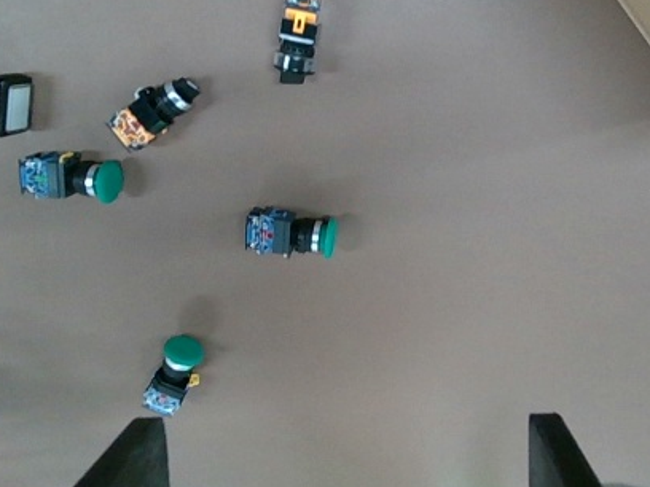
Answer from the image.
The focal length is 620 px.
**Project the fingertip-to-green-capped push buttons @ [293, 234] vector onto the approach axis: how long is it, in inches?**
15.3

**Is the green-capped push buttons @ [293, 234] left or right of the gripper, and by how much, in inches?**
left: 2.8

